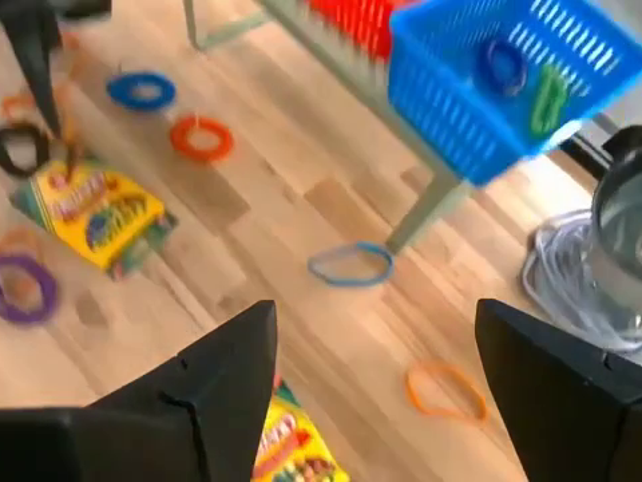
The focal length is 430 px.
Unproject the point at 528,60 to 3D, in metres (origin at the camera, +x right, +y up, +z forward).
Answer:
(0.160, 0.138, 0.319)

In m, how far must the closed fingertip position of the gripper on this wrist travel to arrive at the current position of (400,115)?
0.216

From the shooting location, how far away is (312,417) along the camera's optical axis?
34.1 cm

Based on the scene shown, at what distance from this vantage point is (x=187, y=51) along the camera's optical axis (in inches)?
18.37

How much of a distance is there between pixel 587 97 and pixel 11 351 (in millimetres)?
464

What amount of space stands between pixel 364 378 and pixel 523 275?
190 millimetres

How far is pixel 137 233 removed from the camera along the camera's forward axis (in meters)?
0.376

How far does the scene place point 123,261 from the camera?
1.202 feet

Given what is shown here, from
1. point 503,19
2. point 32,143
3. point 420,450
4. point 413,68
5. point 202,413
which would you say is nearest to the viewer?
point 202,413

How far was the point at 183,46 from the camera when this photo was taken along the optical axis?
46.8 centimetres

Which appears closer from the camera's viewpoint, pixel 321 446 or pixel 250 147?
pixel 321 446

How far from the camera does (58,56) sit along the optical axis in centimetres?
43.7

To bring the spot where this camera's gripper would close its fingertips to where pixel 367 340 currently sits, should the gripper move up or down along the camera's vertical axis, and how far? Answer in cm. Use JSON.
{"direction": "down", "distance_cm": 6.8}

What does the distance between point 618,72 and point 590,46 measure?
0.027 m

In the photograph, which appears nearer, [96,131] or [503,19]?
[503,19]

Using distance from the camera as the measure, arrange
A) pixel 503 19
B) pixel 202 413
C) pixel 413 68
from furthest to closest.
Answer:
pixel 503 19 → pixel 413 68 → pixel 202 413

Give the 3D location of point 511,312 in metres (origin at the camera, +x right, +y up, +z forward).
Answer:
(0.042, -0.016, 0.092)

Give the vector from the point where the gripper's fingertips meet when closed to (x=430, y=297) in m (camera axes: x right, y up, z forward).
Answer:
(0.085, -0.035, 0.287)

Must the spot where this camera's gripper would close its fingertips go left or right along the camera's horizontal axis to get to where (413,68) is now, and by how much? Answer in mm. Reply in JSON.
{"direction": "right", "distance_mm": 38}

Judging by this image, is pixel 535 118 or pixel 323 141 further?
pixel 323 141

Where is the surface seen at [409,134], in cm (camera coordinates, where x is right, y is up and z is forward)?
(6.1, 7.2, 28.9)

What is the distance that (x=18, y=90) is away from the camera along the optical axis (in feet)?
1.367

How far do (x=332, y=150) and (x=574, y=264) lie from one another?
0.261 meters

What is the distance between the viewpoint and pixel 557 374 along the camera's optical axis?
70mm

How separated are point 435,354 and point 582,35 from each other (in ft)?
0.891

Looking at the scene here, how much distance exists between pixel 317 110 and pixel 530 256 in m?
0.267

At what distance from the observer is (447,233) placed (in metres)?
0.425
